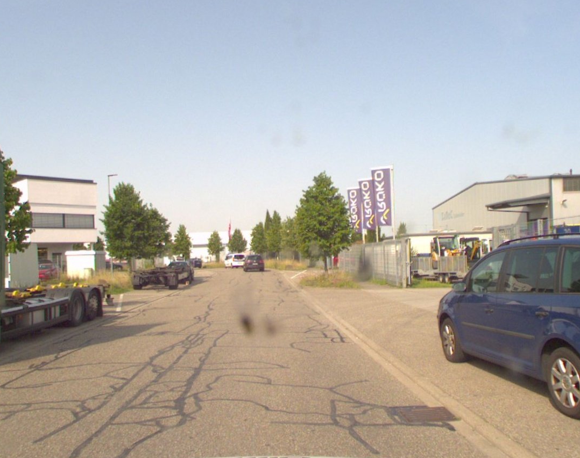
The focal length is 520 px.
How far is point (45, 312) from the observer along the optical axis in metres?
11.4

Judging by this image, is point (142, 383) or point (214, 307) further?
point (214, 307)

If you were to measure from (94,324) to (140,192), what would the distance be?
19.3 metres

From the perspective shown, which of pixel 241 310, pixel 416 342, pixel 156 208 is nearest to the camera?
pixel 416 342

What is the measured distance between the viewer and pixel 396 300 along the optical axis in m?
17.0

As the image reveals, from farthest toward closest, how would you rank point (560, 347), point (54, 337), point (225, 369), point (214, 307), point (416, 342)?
point (214, 307) → point (54, 337) → point (416, 342) → point (225, 369) → point (560, 347)

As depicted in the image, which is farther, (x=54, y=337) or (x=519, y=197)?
(x=519, y=197)

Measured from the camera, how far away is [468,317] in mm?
6719

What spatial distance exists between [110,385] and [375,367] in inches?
144

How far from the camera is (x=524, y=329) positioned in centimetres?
536

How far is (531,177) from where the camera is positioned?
2109 inches

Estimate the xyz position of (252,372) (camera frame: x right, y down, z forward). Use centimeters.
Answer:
(-53, 195, 702)

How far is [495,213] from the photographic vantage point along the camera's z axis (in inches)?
2440

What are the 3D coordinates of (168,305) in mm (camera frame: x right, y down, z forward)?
(-4465, 2784, 18681)

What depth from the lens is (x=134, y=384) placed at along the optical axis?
258 inches

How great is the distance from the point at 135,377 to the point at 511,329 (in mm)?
4683

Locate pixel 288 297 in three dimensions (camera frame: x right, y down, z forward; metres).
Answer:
(-0.11, 2.74, 20.97)

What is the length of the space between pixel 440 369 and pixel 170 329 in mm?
6845

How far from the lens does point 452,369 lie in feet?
22.5

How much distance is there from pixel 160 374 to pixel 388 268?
20.9 m

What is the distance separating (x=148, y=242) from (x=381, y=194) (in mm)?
18478

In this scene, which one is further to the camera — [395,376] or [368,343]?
[368,343]

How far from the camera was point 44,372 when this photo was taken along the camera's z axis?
24.5ft
